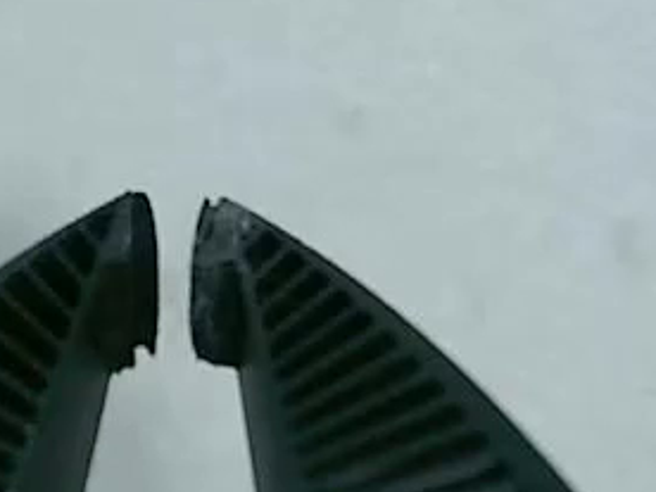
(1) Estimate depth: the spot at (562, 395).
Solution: I'd say 169 mm.
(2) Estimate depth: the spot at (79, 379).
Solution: I'd say 109 mm.
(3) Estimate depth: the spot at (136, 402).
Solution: I'd say 149 mm.
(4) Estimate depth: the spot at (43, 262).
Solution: I'd say 118 mm.
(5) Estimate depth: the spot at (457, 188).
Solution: I'd say 165 mm.
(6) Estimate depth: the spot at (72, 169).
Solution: I'd say 146 mm.
